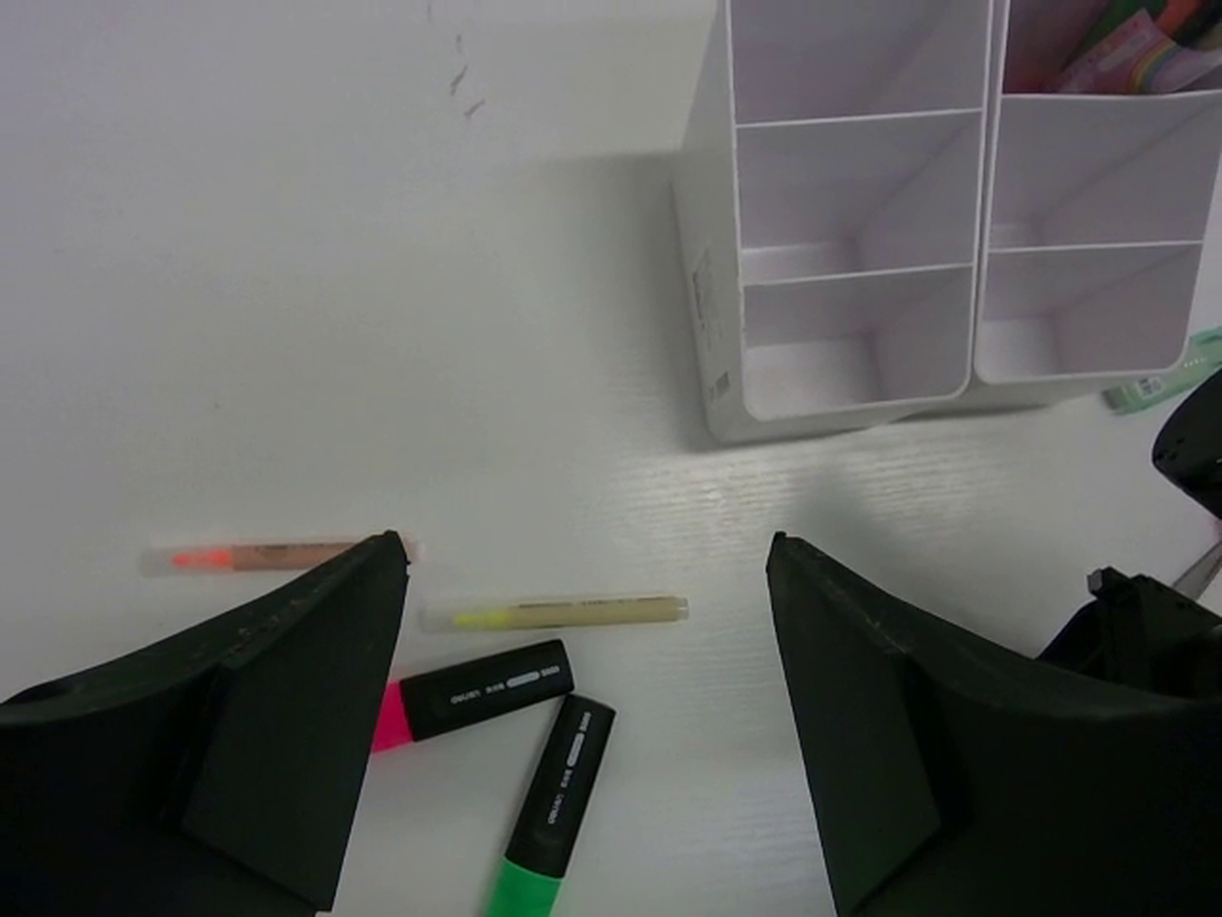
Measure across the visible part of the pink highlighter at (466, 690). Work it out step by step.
True size: about 2.6 cm
Endpoints: (459, 663), (475, 722)
Size in the image = sqrt((475 - 459)^2 + (722 - 663)^2) = 61 px
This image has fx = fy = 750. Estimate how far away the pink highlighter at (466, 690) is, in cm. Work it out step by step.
Distance from the camera = focal length * true size / size in the image = 750 * 2.6 / 61 = 32.0 cm
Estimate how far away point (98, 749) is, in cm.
6.2
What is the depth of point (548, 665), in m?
0.329
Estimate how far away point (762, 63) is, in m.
0.296
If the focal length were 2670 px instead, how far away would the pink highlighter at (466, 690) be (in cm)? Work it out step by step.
Distance from the camera = focal length * true size / size in the image = 2670 * 2.6 / 61 = 113.8 cm
